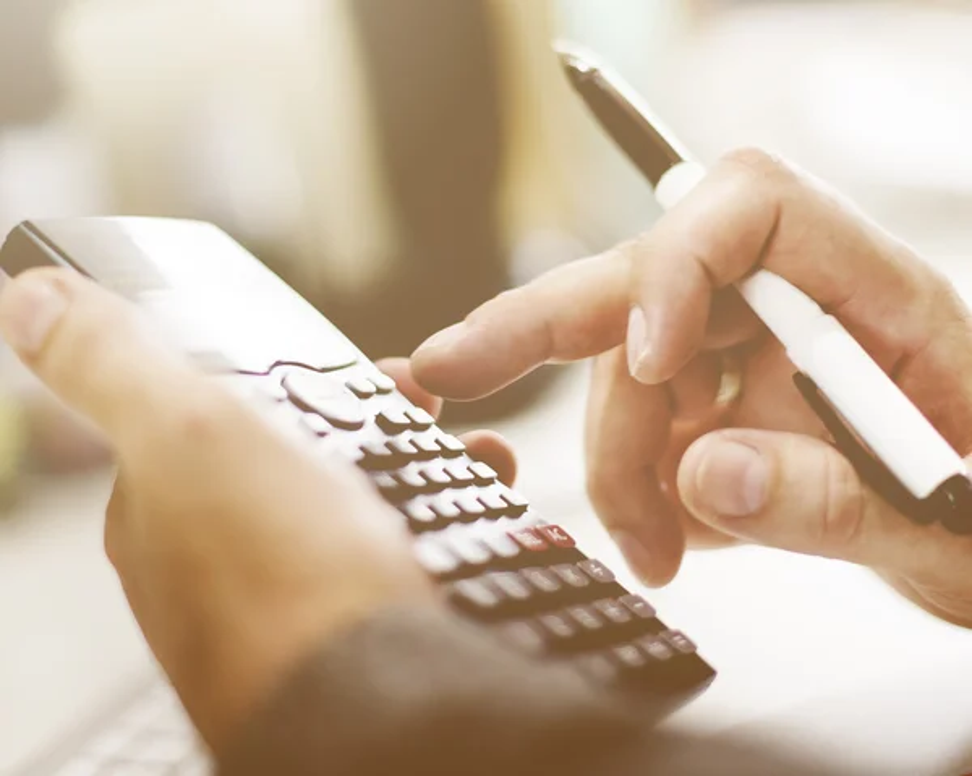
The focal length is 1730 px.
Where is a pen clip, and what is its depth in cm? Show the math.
Location: (867, 459)
Edges: (794, 375), (956, 532)
Apparent span = sqrt((956 - 794)**2 + (532 - 375)**2) = 226 px
Physical span ~ 4.0 cm
Depth = focal length * physical span / apparent span = 1730 * 4.0 / 226 = 30.6 cm
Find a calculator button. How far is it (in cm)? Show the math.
Location: (326, 399)
Edges: (287, 376), (363, 422)
Apparent span = sqrt((363 - 287)**2 + (422 - 376)**2) = 89 px
Physical span ~ 1.6 cm
Depth = focal length * physical span / apparent span = 1730 * 1.6 / 89 = 31.1 cm
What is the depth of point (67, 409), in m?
0.278
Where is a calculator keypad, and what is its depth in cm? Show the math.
Location: (490, 537)
Edges: (282, 368), (684, 695)
Apparent span = sqrt((684 - 282)**2 + (695 - 368)**2) = 518 px
Physical span ~ 8.9 cm
Depth = focal length * physical span / apparent span = 1730 * 8.9 / 518 = 29.7 cm
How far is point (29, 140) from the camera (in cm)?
28.2
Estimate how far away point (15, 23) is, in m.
0.283
